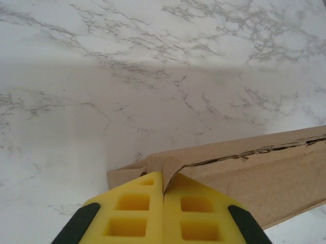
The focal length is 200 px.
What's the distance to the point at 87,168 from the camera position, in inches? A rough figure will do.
About 10in.
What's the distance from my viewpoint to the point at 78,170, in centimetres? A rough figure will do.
Looks like 24cm.
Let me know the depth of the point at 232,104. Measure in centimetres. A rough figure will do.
The point at 232,104 sits about 36cm away.
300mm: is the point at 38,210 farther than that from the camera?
no
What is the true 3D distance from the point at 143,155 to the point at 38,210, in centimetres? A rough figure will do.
roughly 13cm
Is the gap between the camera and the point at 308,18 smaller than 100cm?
yes
